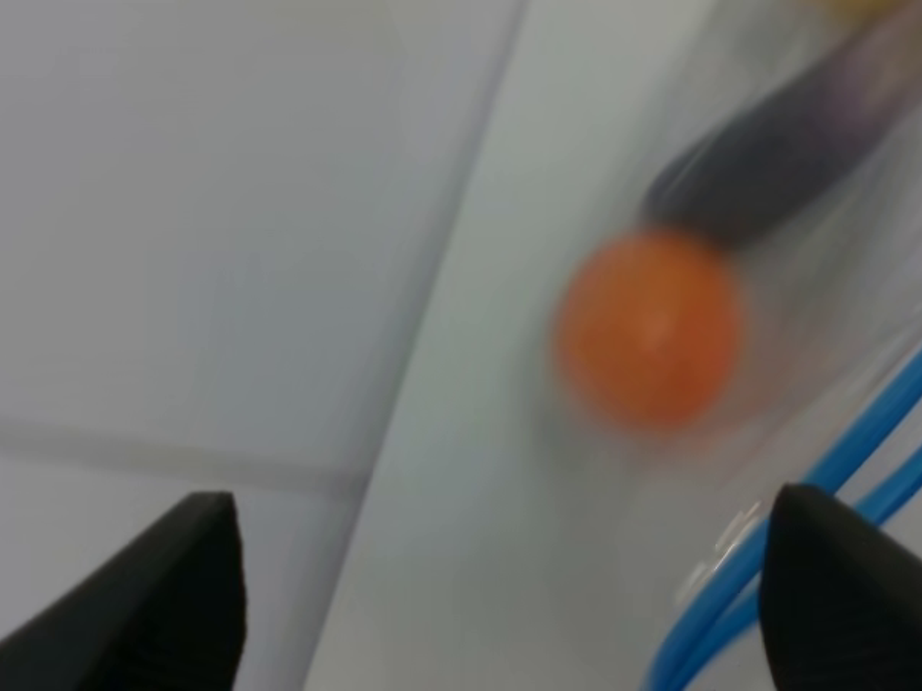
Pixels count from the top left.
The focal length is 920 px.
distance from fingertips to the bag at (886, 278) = 11 inches
